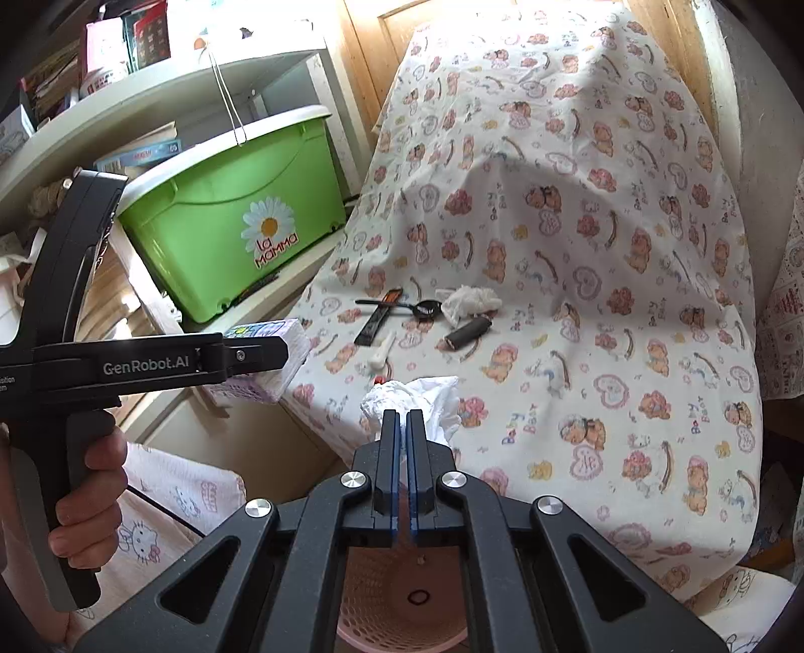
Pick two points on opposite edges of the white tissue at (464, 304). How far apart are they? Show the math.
Actual span ≈ 6.2 cm
Edge pixels: (442, 314), (494, 291)
Apparent span = √((494 − 442)² + (314 − 291)²) = 57 px
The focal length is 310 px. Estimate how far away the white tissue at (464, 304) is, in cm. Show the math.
Distance = focal length × actual span ÷ apparent span = 310 × 6.2 ÷ 57 = 33.7 cm
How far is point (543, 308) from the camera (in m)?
0.300
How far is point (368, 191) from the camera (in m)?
0.483
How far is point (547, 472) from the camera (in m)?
0.183
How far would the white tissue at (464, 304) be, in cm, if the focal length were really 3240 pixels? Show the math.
Distance = focal length × actual span ÷ apparent span = 3240 × 6.2 ÷ 57 = 352.4 cm
